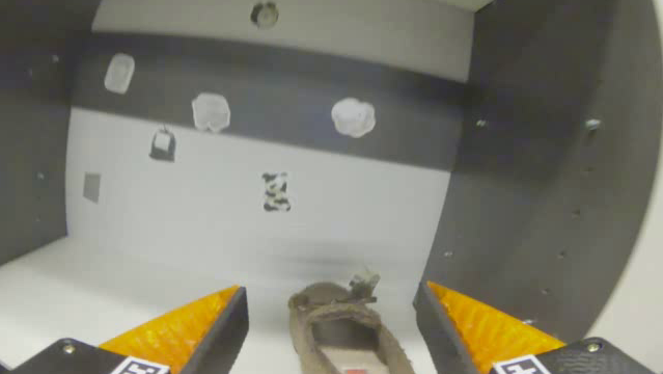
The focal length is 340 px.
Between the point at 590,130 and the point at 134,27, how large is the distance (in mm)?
493

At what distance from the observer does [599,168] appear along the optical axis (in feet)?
0.509

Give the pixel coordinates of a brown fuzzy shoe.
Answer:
(350,365)

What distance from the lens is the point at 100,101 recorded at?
1.132ft

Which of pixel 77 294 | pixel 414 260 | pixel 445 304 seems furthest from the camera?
pixel 414 260

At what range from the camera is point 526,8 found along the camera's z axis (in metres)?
0.236

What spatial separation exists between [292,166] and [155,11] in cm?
29.2

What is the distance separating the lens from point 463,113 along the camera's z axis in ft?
1.243

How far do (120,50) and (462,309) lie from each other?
1.517 ft

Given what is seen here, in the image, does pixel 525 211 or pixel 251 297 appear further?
pixel 251 297

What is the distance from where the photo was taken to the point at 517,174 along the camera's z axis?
9.91 inches

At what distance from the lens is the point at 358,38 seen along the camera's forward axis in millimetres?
356

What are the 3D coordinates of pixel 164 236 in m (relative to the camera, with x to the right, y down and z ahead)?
(-0.216, 0.077, 0.391)

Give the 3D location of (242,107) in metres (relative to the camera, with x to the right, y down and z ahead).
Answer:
(-0.104, -0.102, 0.364)

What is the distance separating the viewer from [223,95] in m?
0.360

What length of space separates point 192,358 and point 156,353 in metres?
0.013

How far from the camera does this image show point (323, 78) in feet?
1.193

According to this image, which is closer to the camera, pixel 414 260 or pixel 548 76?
pixel 548 76
